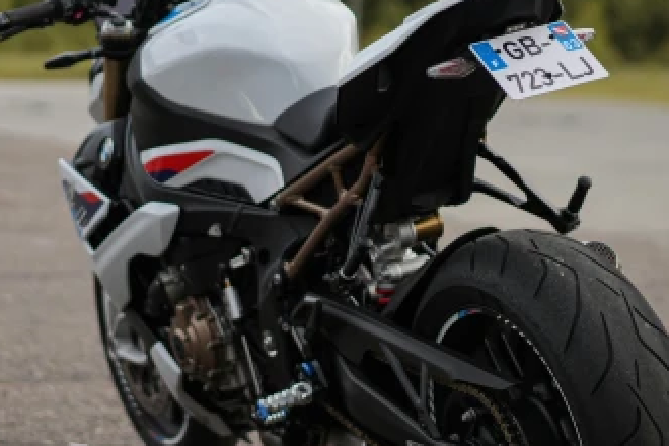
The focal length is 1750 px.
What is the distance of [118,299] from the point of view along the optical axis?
14.7 ft

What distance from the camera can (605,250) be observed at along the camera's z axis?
11.4 feet

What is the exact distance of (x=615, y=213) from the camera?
1221 centimetres

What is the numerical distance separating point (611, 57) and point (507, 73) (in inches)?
2249

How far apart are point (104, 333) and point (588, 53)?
2.19m

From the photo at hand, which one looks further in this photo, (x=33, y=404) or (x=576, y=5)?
(x=576, y=5)

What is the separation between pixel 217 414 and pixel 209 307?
328mm

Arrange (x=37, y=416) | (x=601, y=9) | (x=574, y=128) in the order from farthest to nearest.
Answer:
(x=601, y=9), (x=574, y=128), (x=37, y=416)

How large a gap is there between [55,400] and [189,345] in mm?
1810

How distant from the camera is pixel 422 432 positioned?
3.40 meters

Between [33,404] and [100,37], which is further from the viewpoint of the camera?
[33,404]

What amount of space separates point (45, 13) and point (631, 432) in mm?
1952

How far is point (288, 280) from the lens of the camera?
3.76 metres

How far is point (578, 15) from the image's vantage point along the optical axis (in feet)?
197

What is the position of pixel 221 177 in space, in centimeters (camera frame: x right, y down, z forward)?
(-26, -11, 405)

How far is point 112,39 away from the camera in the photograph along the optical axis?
170 inches

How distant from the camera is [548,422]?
3236 mm

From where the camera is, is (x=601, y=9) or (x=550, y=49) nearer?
(x=550, y=49)

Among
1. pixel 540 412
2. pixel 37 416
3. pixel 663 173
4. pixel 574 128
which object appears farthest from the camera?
pixel 574 128

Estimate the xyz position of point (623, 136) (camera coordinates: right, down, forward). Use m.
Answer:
(3.43, -1.02, 20.78)

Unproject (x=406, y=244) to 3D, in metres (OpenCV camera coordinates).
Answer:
(0.15, 0.04, 3.69)

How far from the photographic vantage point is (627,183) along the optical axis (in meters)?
14.7

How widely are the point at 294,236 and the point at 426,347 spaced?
0.54 m
